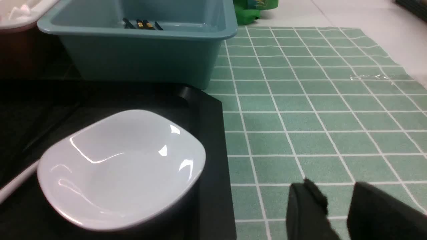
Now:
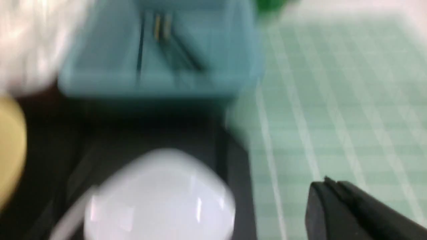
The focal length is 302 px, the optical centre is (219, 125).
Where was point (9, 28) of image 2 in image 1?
out of view
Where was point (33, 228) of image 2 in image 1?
out of view
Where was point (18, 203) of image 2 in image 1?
out of view
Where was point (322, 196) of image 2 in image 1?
on the gripper
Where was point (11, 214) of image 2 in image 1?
out of view
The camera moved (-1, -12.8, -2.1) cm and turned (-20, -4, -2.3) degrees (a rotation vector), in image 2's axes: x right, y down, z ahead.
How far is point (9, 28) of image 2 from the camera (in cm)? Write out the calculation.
In image 1: out of view, so can't triangulate
Estimated depth ≈ 31.4 cm
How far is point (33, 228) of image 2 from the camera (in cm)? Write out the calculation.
In image 1: out of view, so can't triangulate
Estimated depth ≈ 28.2 cm
